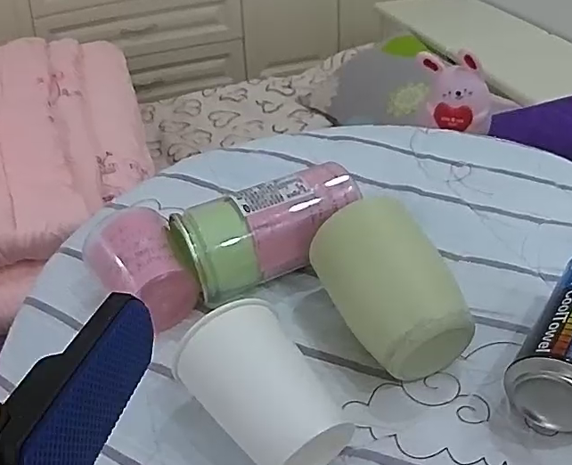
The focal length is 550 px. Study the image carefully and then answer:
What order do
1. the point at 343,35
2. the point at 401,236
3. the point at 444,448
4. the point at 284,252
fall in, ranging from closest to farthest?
the point at 444,448
the point at 401,236
the point at 284,252
the point at 343,35

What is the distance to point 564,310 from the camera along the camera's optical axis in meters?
0.284

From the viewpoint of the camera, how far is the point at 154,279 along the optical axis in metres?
0.346

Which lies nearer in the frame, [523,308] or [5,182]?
[523,308]

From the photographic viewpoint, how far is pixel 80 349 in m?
0.096

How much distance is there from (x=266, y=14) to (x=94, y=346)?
204.5 centimetres

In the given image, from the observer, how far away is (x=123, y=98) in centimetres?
123.6

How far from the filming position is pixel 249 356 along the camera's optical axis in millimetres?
281

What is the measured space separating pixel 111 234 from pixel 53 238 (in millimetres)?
482

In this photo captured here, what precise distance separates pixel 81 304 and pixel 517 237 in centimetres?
34.3

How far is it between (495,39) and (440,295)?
1345 millimetres

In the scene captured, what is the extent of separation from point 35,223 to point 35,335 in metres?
0.468

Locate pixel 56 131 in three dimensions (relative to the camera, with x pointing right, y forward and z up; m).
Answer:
(-0.458, 1.007, 0.180)

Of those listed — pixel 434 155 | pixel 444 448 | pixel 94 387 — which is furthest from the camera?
pixel 434 155

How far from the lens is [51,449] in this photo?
0.258ft

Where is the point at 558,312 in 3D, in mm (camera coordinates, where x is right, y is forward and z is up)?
(153, 287, -51)

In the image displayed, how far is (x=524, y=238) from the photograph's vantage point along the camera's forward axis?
416 mm

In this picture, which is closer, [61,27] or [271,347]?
[271,347]

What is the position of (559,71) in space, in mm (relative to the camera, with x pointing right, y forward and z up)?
(694, 1233, 399)

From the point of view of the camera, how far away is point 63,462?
8.2 cm

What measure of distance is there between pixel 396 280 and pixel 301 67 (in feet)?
6.340

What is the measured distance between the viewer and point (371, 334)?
31.7cm

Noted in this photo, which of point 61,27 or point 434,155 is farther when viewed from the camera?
point 61,27
